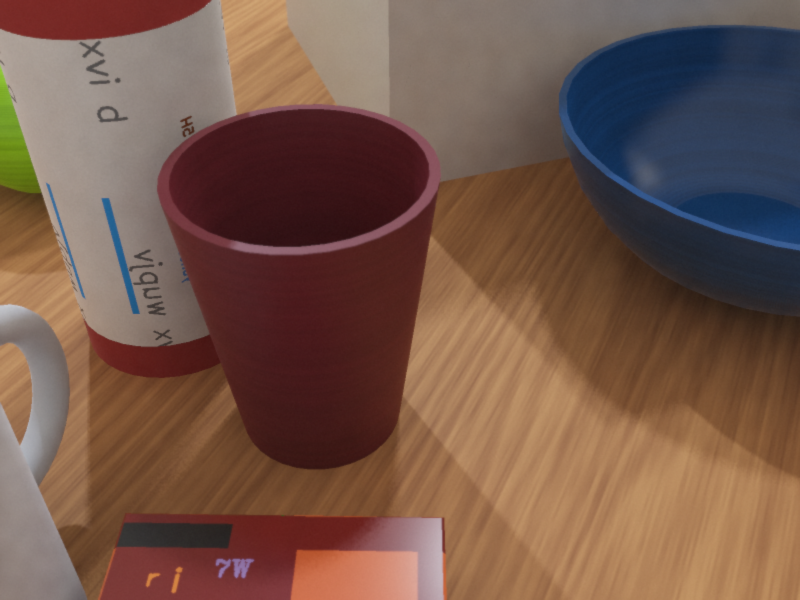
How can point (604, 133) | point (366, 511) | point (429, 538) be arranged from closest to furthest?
point (429, 538) → point (366, 511) → point (604, 133)

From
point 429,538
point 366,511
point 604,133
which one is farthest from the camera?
point 604,133

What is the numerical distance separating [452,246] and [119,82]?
0.16 meters

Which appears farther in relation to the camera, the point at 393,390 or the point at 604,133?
the point at 604,133

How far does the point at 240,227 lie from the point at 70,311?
102mm

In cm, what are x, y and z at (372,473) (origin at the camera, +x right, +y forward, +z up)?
(-0.9, 26.4, -5.4)

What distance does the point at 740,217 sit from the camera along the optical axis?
1.189 feet

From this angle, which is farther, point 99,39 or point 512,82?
point 512,82

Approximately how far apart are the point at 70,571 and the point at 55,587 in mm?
16

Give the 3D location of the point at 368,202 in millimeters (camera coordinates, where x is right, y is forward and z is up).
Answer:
(-10, 263, 30)

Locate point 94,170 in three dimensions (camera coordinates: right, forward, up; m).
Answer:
(-0.087, 0.242, 0.037)

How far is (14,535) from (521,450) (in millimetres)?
152

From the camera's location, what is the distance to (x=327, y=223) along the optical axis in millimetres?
272

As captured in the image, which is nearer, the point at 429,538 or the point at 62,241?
the point at 429,538

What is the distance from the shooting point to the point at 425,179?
232 mm

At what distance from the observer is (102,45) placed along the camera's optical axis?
219mm

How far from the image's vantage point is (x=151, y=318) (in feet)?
0.91

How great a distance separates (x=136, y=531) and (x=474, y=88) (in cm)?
23.4

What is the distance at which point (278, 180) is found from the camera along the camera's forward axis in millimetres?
262

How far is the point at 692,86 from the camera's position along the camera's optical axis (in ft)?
1.27

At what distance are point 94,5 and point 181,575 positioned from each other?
5.62 inches

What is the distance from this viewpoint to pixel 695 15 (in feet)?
1.25

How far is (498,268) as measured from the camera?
0.34 m
